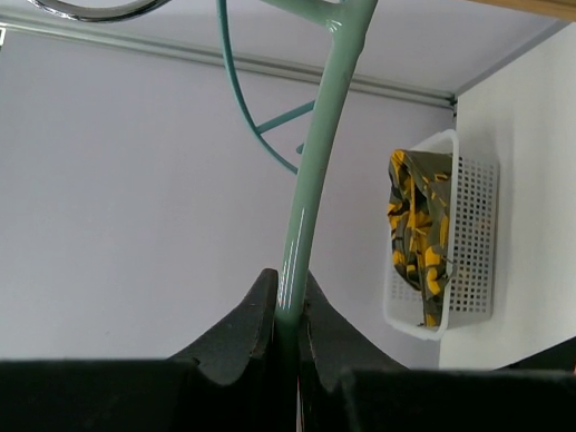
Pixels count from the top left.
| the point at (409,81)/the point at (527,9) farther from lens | point at (409,81) |
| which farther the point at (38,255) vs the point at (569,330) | point at (38,255) |
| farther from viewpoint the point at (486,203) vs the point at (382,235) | point at (382,235) |
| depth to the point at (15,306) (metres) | 0.799 |
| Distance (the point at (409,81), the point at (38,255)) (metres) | 0.817 |
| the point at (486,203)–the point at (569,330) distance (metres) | 0.237 |
